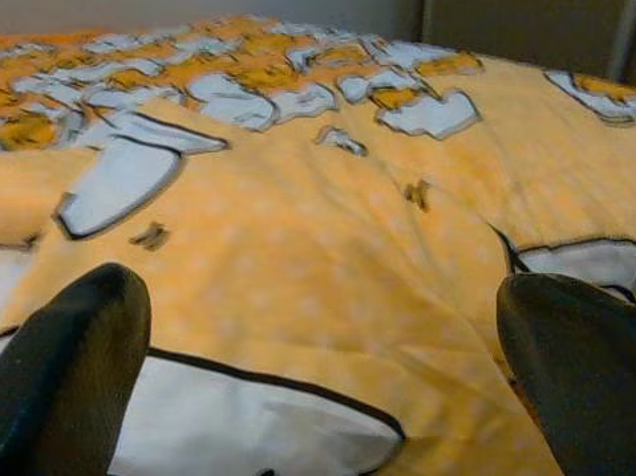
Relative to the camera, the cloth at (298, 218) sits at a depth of 346 millimetres.
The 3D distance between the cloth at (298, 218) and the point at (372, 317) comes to 79 millimetres.
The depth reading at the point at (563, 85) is 683 millimetres.
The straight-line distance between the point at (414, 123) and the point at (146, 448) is 424 millimetres.
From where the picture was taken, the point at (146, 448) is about 267 millimetres away.
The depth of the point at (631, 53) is 1209 millimetres.
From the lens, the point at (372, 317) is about 325 millimetres away.
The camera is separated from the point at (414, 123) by 571 millimetres.
